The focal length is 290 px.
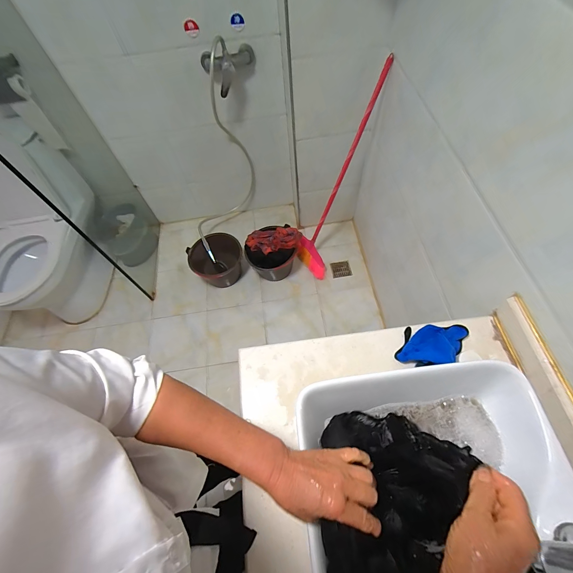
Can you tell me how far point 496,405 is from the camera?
46.2 centimetres

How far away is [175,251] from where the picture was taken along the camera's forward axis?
1.77m

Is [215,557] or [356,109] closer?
[215,557]

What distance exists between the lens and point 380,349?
0.60m

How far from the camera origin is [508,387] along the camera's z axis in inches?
17.62

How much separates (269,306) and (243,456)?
3.878 ft

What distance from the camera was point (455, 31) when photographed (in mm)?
707

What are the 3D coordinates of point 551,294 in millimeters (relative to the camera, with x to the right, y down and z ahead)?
(469, 15, 493)

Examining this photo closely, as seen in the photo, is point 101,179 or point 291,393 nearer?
point 291,393

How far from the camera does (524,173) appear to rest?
53.2cm

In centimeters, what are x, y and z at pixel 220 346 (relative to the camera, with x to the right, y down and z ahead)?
(-32.5, 30.1, 141.3)

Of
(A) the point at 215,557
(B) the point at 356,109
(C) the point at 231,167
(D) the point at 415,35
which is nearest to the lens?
(A) the point at 215,557

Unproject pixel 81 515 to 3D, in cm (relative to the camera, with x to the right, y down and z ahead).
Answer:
(-14.6, 16.4, 20.3)

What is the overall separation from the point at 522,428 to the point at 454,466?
0.22m

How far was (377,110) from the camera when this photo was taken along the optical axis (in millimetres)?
1181

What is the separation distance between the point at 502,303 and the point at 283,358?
0.48 metres

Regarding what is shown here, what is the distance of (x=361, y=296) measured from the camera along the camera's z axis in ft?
4.83

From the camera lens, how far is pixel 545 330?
514mm

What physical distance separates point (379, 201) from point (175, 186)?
1.15 m

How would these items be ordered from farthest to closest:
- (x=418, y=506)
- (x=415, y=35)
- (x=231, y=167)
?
1. (x=231, y=167)
2. (x=415, y=35)
3. (x=418, y=506)

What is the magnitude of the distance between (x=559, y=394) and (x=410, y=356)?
0.25 meters

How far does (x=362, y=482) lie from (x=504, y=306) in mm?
481

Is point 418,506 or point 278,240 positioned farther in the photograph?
point 278,240
